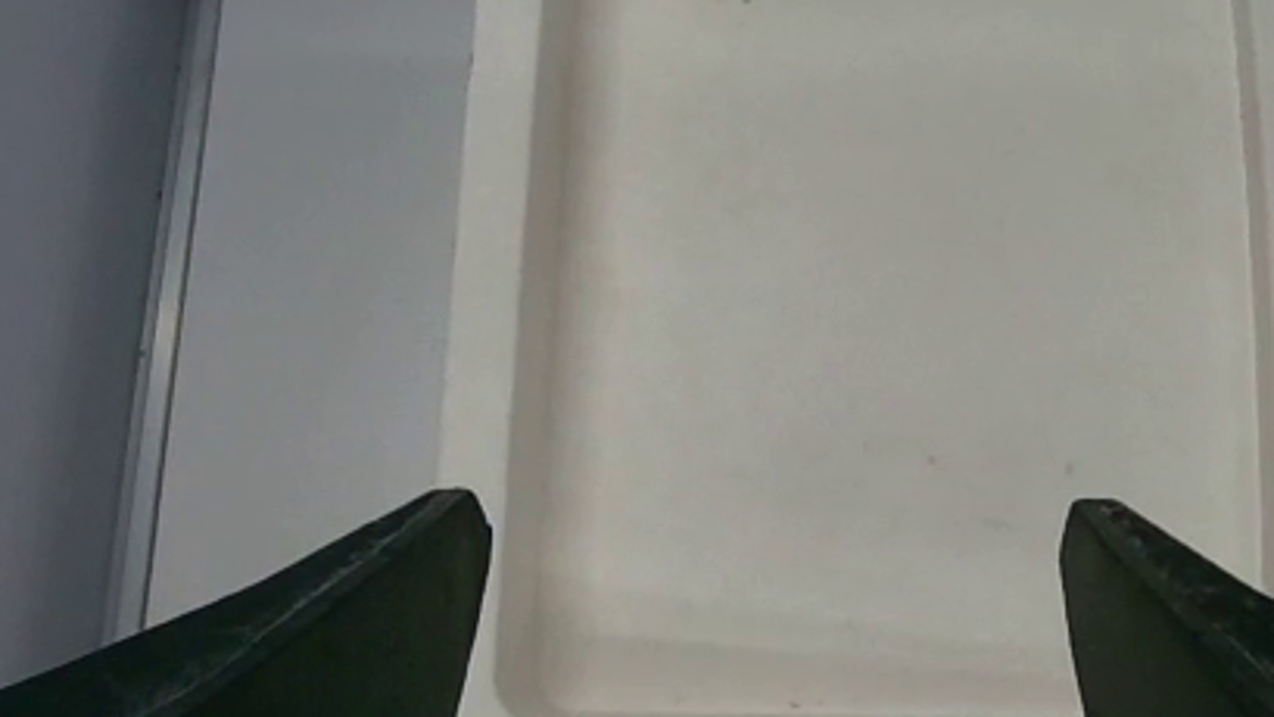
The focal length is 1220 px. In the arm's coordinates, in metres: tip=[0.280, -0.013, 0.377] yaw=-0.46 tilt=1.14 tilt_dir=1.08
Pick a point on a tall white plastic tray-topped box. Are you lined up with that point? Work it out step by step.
Tall white plastic tray-topped box: pixel (499, 235)
Where the gripper would land if it went straight down: (754, 598)
Gap right in the picture ≈ -0.054 m
Gap up in the picture ≈ 0.070 m
Picture right, in the arm's axes = (cos(yaw), sin(yaw)) = (cos(-0.46), sin(-0.46)) = (0.896, -0.444)
Picture up, in the arm's axes = (-sin(yaw), cos(yaw)) = (0.444, 0.896)
Move = gap right * picture right + gap up * picture up = -0.054 * (0.896, -0.444) + 0.070 * (0.444, 0.896) = (-0.017, 0.087) m
Target = tip + move = (0.280, -0.013) + (-0.017, 0.087) = (0.263, 0.074) m
Distance to move = sqrt((-0.017)^2 + 0.087^2) = 0.089 m
Lined up (within 0.02 m)? 0.089 >= 0.02, so no
